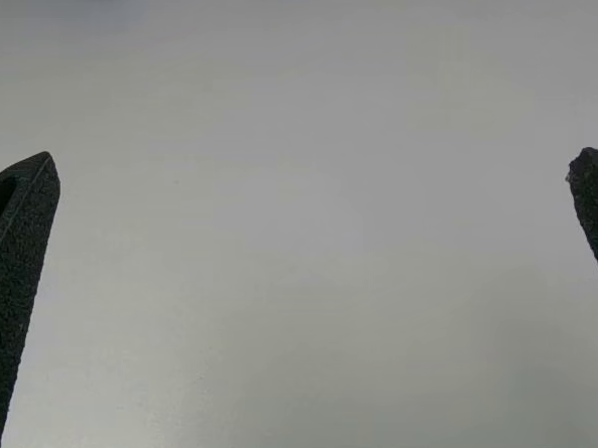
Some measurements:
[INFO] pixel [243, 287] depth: 0.276 m
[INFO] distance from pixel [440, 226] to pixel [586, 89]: 0.149 m
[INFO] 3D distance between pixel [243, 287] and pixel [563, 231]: 0.144 m
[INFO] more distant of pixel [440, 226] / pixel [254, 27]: pixel [254, 27]
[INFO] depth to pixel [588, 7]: 0.449 m
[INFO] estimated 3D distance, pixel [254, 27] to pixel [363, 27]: 0.075 m
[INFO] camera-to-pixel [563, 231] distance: 0.295 m
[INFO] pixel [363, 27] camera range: 0.438 m
